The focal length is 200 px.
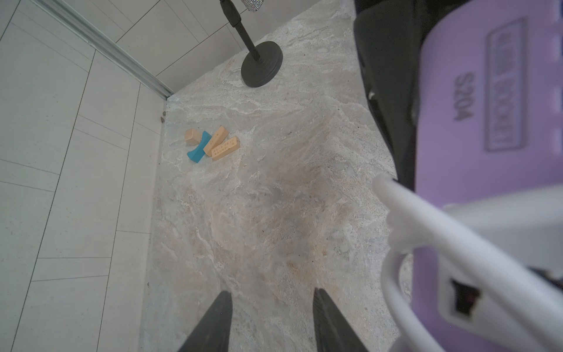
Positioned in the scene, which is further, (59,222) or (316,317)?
(59,222)

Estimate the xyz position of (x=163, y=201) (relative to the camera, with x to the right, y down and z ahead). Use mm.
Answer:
(-297, 44, 532)

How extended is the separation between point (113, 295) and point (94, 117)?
40.3 centimetres

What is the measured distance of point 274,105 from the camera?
45.4 cm

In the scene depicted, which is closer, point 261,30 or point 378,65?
point 378,65

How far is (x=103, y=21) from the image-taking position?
510 mm

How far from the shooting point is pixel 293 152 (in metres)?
0.397

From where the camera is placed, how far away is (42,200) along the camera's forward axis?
38.1cm

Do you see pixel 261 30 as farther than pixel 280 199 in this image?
Yes

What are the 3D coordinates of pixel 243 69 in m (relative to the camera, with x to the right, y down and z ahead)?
(-0.079, -0.281, 0.517)

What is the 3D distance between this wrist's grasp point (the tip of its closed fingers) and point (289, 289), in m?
0.261

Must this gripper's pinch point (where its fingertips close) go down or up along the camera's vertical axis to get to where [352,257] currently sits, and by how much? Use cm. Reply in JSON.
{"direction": "down", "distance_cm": 5.4}

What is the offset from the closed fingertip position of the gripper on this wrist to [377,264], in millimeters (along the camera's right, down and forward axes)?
(150, 58, 189)

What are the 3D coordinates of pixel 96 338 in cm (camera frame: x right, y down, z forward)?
(-36.6, 29.8, 40.5)

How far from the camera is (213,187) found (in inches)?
18.42

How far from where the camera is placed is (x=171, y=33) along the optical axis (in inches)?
21.84

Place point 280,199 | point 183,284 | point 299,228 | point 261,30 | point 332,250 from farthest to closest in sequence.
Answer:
1. point 261,30
2. point 183,284
3. point 280,199
4. point 299,228
5. point 332,250

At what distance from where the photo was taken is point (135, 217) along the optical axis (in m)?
0.524

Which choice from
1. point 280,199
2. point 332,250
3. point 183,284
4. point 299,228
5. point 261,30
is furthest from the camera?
point 261,30

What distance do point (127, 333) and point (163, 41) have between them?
28.18 inches

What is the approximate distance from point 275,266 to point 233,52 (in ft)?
1.990

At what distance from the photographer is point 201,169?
1.648 ft

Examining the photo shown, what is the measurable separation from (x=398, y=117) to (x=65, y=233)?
58.3 cm

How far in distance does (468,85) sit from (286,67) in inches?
18.56

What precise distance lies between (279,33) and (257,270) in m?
0.541

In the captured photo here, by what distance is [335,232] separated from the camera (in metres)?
0.321

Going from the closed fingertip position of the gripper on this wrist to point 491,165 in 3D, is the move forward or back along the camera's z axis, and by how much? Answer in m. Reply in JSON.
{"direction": "back", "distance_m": 0.043}
